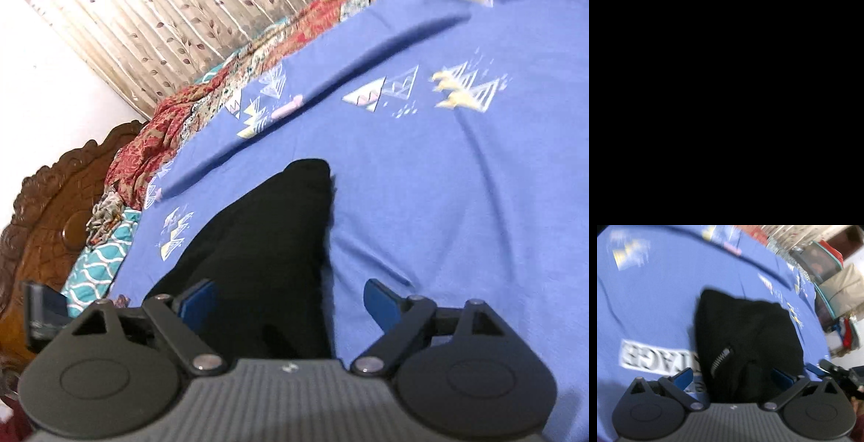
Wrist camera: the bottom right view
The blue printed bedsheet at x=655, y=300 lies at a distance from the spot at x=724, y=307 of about 11.4 cm.
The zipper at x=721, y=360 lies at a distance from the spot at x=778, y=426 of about 10.8 cm.
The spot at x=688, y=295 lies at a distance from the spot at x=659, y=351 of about 11.6 cm.
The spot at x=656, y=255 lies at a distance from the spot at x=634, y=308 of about 16.5 cm.
